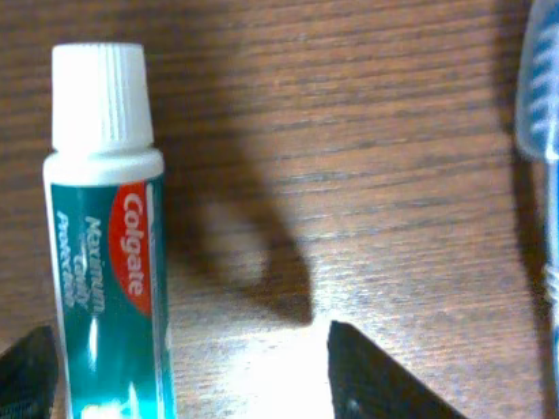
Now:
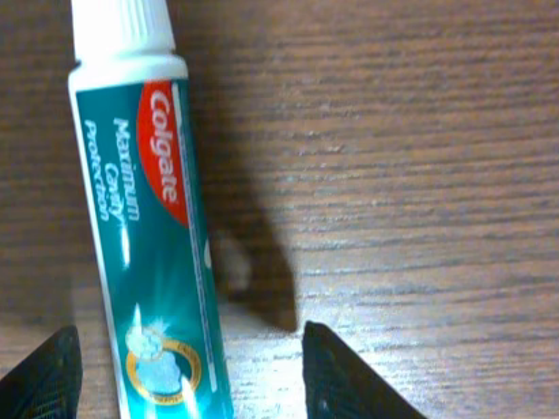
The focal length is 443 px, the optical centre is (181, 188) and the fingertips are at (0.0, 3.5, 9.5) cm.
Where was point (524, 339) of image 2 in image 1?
[445, 223]
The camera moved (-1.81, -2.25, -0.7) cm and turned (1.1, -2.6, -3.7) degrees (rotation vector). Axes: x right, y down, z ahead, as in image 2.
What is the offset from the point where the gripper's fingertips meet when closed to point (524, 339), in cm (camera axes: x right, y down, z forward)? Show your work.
Same point in image 1: (445, 223)
Lens distortion: small
Corrected for the turn = (445, 223) rotated by (-1.1, 2.6, 3.7) degrees = (470, 251)
Disparity in y = 251 - 339 = -88 px
Pixels from centre = 251 - 188 = 63 px
Depth = (focal length * move down - pixels from centre * move ahead) / disparity = (443 * (-2.25) - 63 * (-0.7)) / (-88) = (-996.75 - (-44.1)) / (-88) = -952.65 / (-88) = 10.8 cm
Right of the camera = (x - centre x) * depth / focal length = (524 - 181) * 10.8 / 443 = 8.4 cm
Down from the camera = (y - centre y) * depth / focal length = (339 - 188) * 10.8 / 443 = 3.7 cm
Offset = (right, down, depth) - fingertips = (8.4, 3.7, 10.8) - (0.0, 3.5, 9.5) = (8.4, 0.2, 1.3) cm
Is that point where the fingertips would close? no
